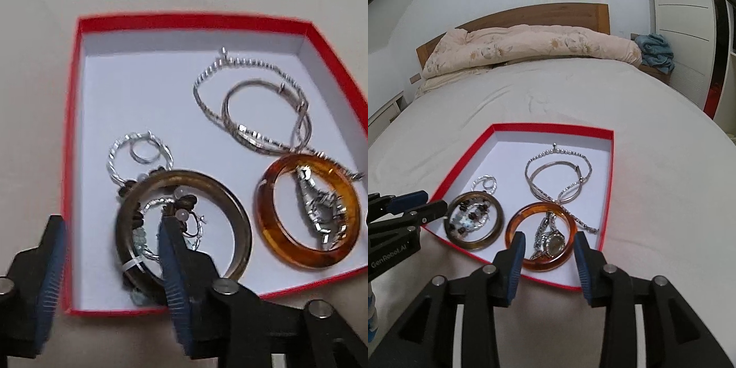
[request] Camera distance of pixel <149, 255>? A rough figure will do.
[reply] ~161 millimeters.
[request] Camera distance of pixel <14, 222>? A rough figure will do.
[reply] ~166 millimeters.
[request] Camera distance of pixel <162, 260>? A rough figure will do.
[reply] ~111 millimeters.
